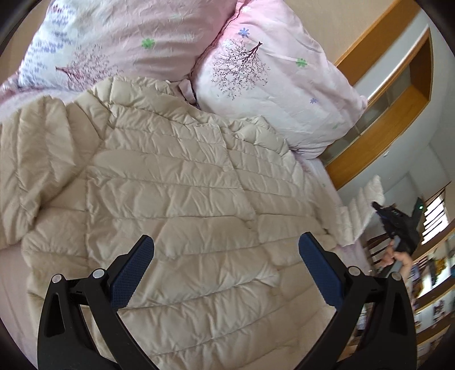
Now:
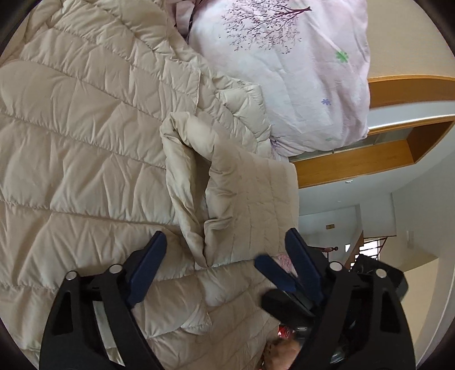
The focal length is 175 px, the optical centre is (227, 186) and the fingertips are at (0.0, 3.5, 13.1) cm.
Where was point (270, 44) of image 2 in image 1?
[252, 83]
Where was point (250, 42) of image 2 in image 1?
[239, 89]
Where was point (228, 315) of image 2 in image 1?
[293, 278]
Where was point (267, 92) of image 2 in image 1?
[270, 117]
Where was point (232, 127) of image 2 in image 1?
[256, 153]
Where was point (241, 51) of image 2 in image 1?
[237, 99]
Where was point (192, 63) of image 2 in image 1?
[210, 122]
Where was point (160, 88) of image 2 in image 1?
[200, 146]
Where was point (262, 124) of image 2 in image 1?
[277, 141]
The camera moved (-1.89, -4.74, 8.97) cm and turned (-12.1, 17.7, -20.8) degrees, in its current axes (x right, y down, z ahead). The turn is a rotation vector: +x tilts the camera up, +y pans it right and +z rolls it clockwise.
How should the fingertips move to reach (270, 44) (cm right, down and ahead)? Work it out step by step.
In image 1: (252, 83)
Lens distortion: large, but it mostly cancels out here
Corrected for the turn = (252, 83) rotated by (12.1, -17.7, 20.8) degrees = (245, 39)
Parallax in x = 245 - 270 = -25 px
Pixels from centre = 245 - 227 = 18 px
Depth = (focal length * move right - pixels from centre * move ahead) / parallax = (175 * (-1.89) - 18 * 8.97) / (-25) = (-330.75 - 161.46) / (-25) = -492.21 / (-25) = 19.7 cm
Right of the camera ≈ 6.6 cm
Down from the camera ≈ -21.8 cm
From the fingertips = (right, down, depth) - fingertips = (6.6, -21.8, 19.7) - (0.0, 3.5, 13.1) = (6.6, -25.3, 6.6) cm
If I closed now, would that point be between the fingertips? no
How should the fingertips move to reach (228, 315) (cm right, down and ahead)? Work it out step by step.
In image 1: (293, 278)
Lens distortion: too large to triangulate
Estimated depth ≈ 15.3 cm
Right of the camera ≈ 0.1 cm
Down from the camera ≈ 14.1 cm
From the fingertips = (right, down, depth) - fingertips = (0.1, 14.1, 15.3) - (0.0, 3.5, 13.1) = (0.1, 10.6, 2.2) cm
If I closed now, would that point be between the fingertips? no
